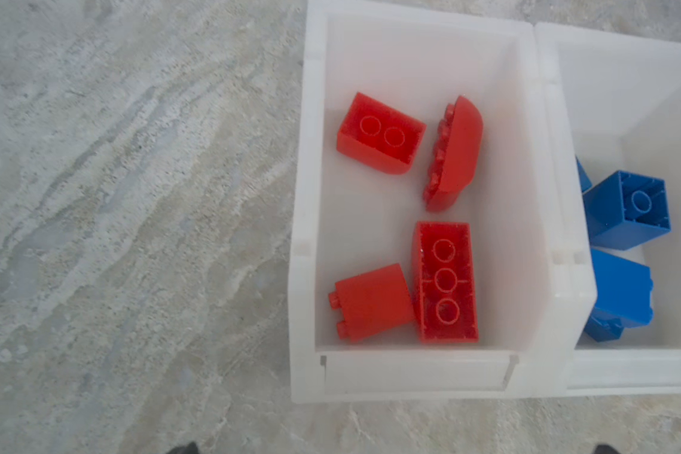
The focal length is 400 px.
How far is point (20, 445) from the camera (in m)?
0.188
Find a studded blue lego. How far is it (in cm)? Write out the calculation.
Pixel: (626, 201)
Edges: (620, 171), (632, 247)
Size in the image = √((632 - 620)² + (247 - 171)²) = 77 px
Physical size ≈ 4.6 cm
Distance = focal length · physical size / size in the image = 400 · 4.6 / 77 = 23.9 cm
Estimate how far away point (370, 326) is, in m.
0.214
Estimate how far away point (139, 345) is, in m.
0.208
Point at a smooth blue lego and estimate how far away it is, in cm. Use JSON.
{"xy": [622, 308], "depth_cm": 21.3}
